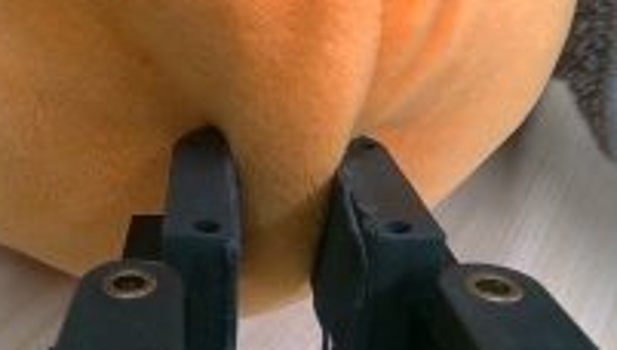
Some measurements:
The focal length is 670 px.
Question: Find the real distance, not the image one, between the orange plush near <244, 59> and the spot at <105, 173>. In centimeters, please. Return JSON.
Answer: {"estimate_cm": 3.0}

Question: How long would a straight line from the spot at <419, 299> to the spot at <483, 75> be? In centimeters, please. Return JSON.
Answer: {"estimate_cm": 5.0}

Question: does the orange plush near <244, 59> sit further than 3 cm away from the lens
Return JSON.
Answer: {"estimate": true}

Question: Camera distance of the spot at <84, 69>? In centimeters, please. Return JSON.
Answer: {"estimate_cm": 9.1}

